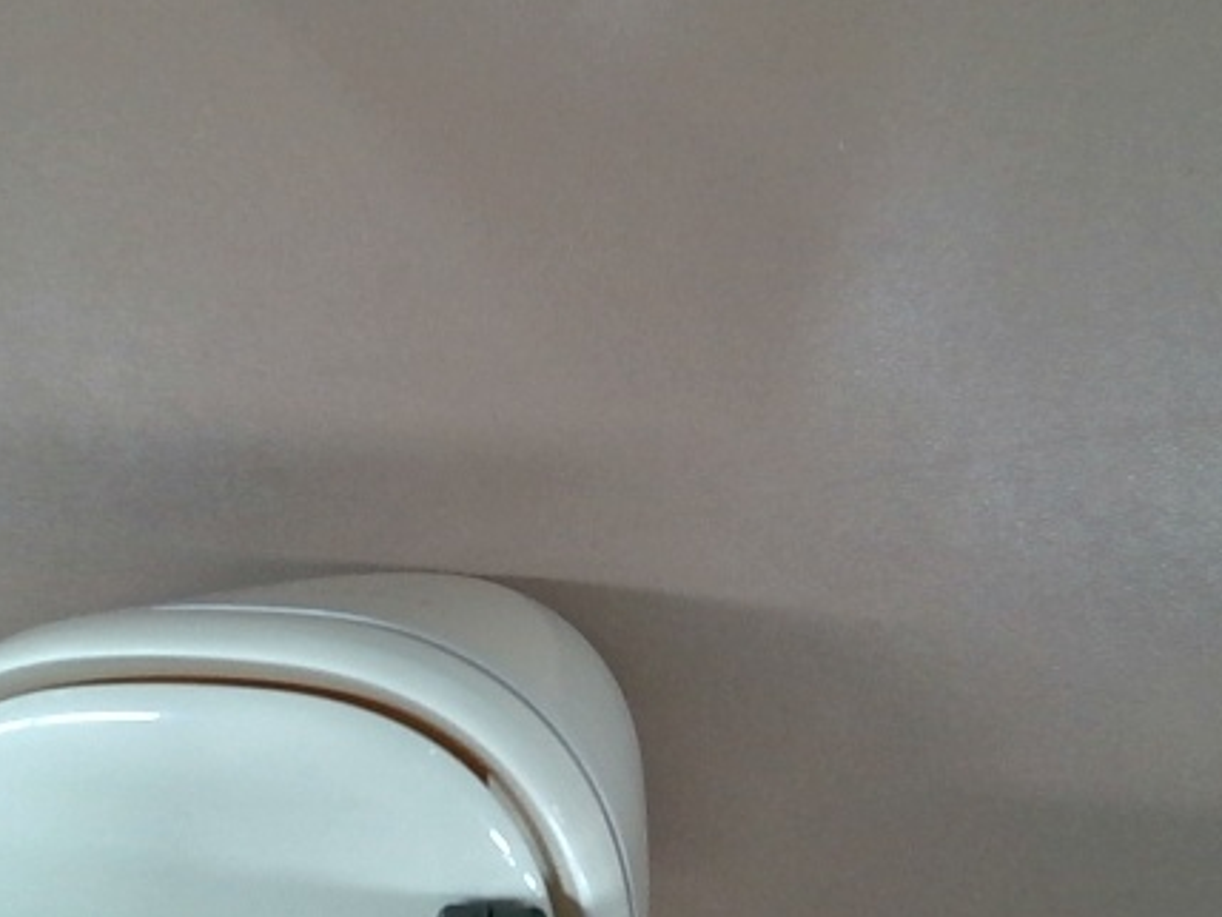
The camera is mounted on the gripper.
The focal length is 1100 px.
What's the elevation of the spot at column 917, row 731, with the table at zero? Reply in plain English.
It's 0 millimeters up.
